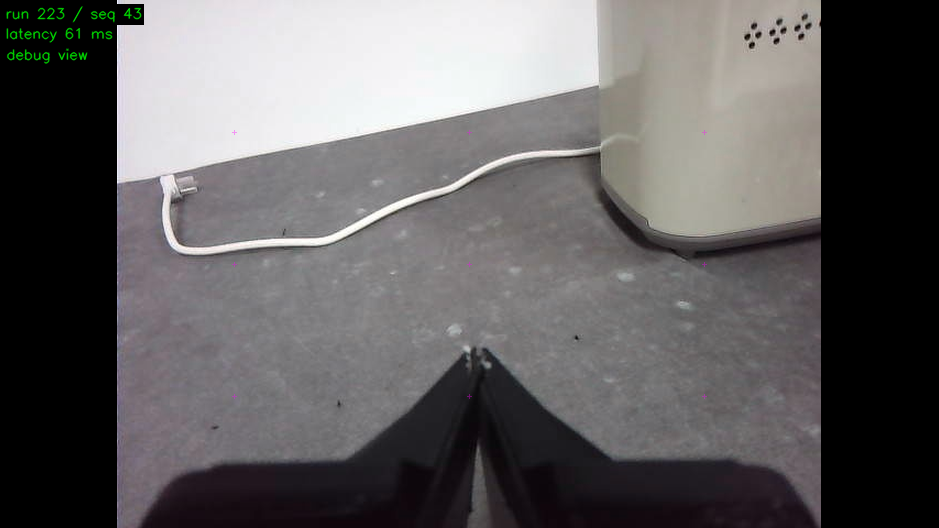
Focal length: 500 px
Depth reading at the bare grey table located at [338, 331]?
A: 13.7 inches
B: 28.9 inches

A

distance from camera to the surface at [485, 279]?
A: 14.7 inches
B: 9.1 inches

A

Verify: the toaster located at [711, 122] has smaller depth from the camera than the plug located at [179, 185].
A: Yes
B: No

A

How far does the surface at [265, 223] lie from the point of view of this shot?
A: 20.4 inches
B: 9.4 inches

A

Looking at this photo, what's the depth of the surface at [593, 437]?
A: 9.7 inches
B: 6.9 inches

A

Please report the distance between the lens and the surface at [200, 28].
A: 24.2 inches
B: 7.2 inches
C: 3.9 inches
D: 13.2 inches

A

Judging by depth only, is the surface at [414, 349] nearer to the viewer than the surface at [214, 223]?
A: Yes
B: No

A

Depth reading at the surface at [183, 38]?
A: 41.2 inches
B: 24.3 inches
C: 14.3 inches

B

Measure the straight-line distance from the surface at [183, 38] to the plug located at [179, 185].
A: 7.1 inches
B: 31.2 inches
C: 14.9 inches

A

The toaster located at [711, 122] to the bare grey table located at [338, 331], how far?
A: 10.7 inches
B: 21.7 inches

A

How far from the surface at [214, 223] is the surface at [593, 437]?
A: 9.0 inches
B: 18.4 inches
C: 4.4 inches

B

